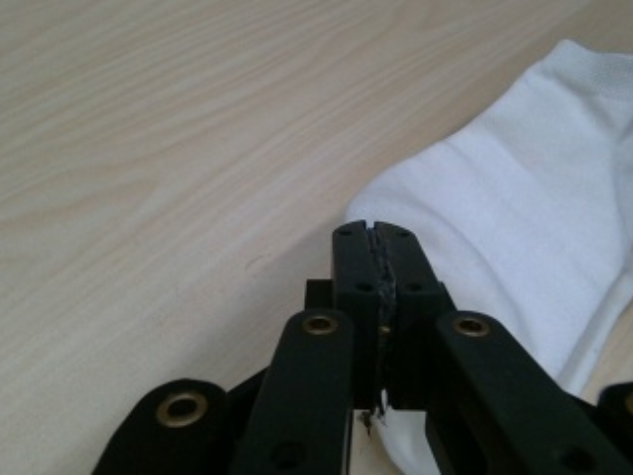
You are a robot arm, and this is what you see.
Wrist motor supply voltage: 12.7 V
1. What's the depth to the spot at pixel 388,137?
223 mm
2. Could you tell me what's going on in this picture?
A black robotic gripper with brass-coloured rings at its joints reaches in from the bottom of the view. Beyond and beneath it, a white sock lies on a pale wood-grain surface. The rest of the surface in view looks mostly clear.
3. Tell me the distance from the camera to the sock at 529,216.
188 mm
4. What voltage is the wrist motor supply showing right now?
12.7 V
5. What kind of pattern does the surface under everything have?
A streaky wood-grain pattern
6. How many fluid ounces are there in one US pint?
There are 16 US fluid ounces in one US pint.
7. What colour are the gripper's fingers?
The gripper's fingers are black.
